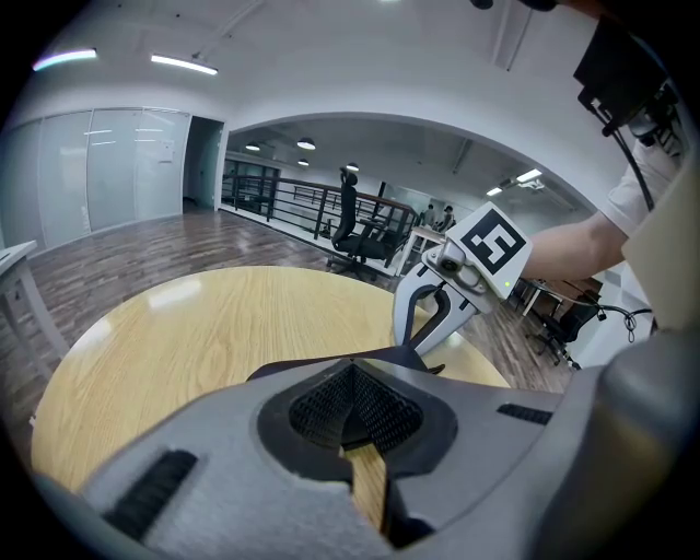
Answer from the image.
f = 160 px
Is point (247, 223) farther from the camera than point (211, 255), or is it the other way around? Point (247, 223).
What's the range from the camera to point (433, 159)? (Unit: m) 3.61 meters.
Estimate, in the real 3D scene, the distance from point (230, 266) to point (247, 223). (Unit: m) 1.90 meters.
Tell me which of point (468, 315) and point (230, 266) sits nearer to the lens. Point (468, 315).
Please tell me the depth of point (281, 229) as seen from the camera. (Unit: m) 2.92 meters.
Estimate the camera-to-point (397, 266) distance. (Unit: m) 2.54 meters.
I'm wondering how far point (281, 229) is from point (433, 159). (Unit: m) 4.26 meters.
